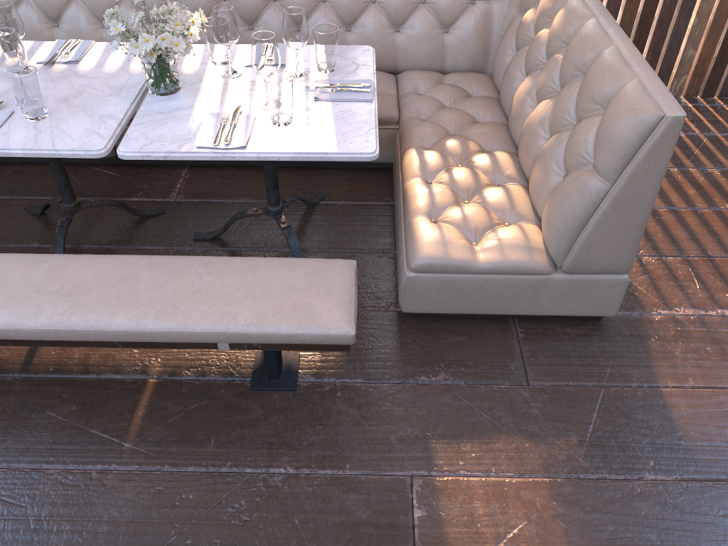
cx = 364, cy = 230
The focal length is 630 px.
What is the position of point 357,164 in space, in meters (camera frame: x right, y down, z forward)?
(-0.03, -0.31, 3.00)

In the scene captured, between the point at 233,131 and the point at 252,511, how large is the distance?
111cm

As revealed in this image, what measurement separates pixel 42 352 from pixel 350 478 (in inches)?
45.4

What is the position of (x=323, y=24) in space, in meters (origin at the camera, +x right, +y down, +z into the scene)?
(-0.14, -0.74, 2.26)

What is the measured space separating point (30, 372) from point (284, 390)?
0.85 m

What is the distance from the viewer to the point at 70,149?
6.21ft

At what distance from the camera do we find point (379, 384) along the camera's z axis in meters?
2.06

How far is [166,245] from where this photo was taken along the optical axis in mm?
2576

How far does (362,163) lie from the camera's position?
2.99 metres

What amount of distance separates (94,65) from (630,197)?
1.92 m

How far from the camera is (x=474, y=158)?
2547mm

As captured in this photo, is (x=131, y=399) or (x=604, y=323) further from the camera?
(x=604, y=323)

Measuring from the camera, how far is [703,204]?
2826 millimetres

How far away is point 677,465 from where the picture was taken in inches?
72.8

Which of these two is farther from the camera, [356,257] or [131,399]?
[356,257]

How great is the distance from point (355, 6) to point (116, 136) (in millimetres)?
1490

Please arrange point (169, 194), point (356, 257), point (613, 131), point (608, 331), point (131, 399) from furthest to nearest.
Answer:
point (169, 194), point (356, 257), point (608, 331), point (131, 399), point (613, 131)

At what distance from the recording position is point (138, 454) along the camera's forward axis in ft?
6.10

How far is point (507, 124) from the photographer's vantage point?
9.31ft

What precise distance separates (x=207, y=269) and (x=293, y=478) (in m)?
0.66

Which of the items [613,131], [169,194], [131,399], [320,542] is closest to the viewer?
[320,542]

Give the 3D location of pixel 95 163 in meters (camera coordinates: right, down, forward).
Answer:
(-1.29, -0.32, 3.02)

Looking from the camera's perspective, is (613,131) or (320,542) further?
(613,131)
